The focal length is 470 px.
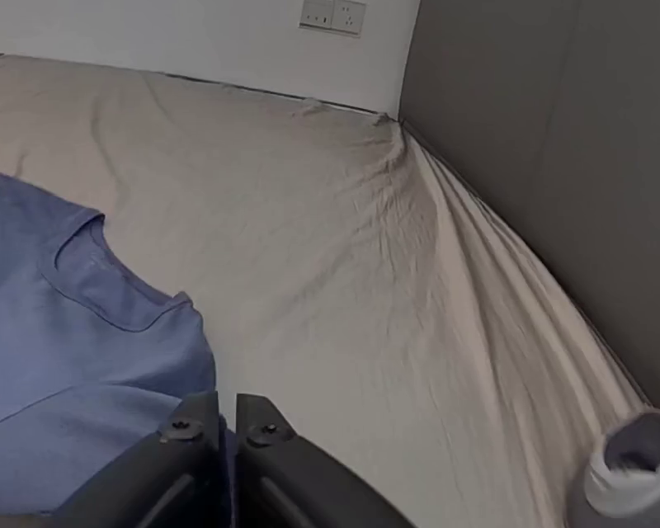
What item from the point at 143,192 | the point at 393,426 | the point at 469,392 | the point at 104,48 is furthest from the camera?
the point at 104,48

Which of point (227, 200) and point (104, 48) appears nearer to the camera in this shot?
point (227, 200)

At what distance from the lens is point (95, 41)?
1104 mm

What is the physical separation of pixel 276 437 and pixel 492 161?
0.811 m

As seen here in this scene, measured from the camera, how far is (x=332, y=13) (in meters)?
1.181

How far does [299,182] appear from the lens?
28.78 inches

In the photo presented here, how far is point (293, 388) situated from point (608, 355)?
1.273 ft

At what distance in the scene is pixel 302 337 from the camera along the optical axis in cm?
42.8

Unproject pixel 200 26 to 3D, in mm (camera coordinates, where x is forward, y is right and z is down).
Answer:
(1141, -342, -655)

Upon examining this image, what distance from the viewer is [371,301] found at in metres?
0.504

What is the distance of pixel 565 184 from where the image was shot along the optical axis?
2.024 feet

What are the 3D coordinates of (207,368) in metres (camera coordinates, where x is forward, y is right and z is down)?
(0.332, -0.087, 0.078)

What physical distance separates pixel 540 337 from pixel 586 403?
0.341ft

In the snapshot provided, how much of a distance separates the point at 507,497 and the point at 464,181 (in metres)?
0.688

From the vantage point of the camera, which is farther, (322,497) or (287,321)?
(287,321)

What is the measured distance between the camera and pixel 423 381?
1.366 ft

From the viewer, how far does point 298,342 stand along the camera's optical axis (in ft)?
1.377

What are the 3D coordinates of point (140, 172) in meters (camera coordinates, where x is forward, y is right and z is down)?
(0.626, -0.271, -0.130)

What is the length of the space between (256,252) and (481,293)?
0.281 metres

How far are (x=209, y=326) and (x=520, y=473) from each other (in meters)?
0.295

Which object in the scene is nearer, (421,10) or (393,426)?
(393,426)

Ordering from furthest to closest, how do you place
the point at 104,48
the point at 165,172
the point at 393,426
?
the point at 104,48
the point at 165,172
the point at 393,426

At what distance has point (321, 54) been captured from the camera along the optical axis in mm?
1240
